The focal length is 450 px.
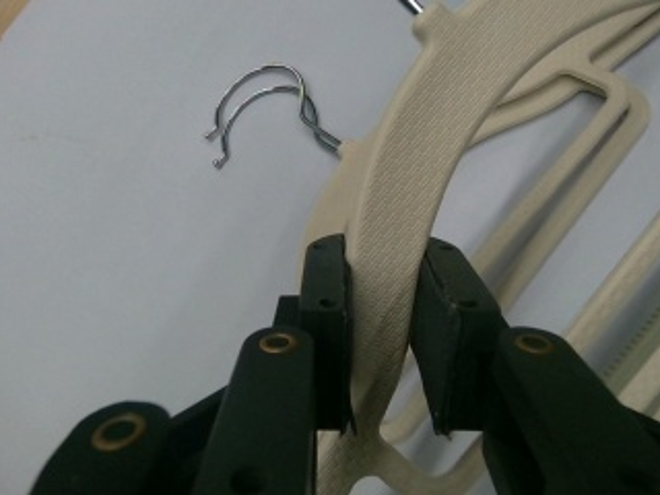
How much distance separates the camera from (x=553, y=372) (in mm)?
62

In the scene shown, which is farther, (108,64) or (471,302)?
(108,64)

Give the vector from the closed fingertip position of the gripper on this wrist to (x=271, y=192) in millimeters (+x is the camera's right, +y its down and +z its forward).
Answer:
(-35, -31, 78)

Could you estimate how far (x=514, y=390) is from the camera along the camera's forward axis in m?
0.062

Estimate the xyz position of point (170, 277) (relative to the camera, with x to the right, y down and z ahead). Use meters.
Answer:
(-0.068, 0.013, 0.192)

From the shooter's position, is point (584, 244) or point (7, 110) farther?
point (7, 110)

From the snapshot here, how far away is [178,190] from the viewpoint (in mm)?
208

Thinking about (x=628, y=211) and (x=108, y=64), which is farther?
(x=108, y=64)

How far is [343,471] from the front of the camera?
0.097 m

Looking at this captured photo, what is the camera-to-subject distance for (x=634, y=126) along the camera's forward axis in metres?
0.155

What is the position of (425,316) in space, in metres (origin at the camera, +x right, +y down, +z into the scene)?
(0.019, 0.013, 0.087)

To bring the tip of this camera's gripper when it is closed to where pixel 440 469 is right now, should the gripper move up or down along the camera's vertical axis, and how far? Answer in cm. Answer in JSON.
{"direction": "down", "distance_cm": 5.8}

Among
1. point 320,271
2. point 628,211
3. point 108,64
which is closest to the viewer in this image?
point 320,271

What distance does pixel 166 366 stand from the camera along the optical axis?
6.97 inches

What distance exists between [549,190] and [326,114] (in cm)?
9.7

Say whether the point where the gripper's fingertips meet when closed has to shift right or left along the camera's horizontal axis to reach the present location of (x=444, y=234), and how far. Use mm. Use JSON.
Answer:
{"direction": "right", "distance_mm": 31}

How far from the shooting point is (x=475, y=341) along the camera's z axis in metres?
0.074

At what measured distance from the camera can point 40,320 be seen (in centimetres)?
20.5

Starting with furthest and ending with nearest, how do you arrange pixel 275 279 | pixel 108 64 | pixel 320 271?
1. pixel 108 64
2. pixel 275 279
3. pixel 320 271

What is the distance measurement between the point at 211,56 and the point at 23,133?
12.2 cm

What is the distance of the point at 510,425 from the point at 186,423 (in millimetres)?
48

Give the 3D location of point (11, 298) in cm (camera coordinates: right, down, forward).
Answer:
(-15.3, 2.4, 21.5)

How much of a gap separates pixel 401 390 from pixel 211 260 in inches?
3.70

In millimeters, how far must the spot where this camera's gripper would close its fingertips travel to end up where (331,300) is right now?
37

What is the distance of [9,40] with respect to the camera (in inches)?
11.74

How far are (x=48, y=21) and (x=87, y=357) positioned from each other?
0.235 metres
